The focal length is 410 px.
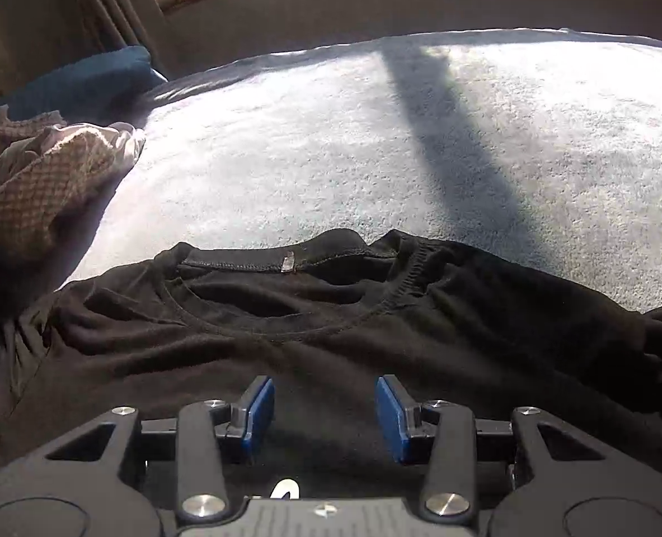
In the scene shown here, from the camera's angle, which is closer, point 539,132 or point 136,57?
point 539,132

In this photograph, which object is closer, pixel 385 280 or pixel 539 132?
pixel 385 280

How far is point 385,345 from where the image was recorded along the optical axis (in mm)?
236

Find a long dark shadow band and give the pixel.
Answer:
[447,125]

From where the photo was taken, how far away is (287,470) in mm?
200

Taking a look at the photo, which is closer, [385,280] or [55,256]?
[385,280]

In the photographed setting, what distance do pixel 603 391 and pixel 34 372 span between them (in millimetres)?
427

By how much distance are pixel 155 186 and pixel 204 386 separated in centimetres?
32.5

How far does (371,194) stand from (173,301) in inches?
7.27

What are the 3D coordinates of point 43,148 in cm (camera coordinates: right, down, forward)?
(-36.6, -15.7, 42.6)

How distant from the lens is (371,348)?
0.238 meters

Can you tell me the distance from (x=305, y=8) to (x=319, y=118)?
1.025m

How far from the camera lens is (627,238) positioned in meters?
0.244

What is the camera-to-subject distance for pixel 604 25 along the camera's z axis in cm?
93.6

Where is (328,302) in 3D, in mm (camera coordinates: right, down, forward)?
(-2, 23, 279)

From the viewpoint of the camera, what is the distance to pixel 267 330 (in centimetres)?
26.9

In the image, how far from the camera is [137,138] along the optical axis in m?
0.606

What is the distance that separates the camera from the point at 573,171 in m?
0.305
